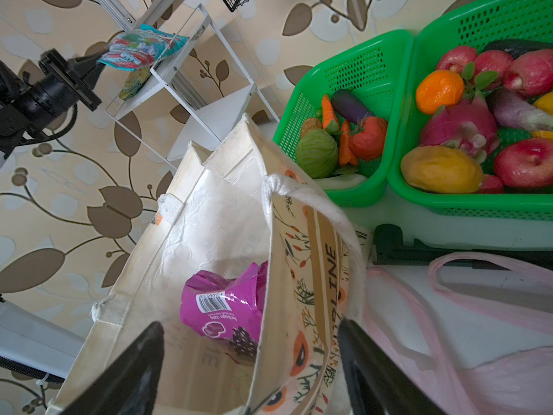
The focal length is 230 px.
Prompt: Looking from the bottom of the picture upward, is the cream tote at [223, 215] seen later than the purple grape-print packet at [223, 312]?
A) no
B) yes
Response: B

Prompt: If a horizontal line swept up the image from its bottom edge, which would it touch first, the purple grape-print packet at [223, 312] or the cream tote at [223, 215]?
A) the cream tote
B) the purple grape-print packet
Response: B

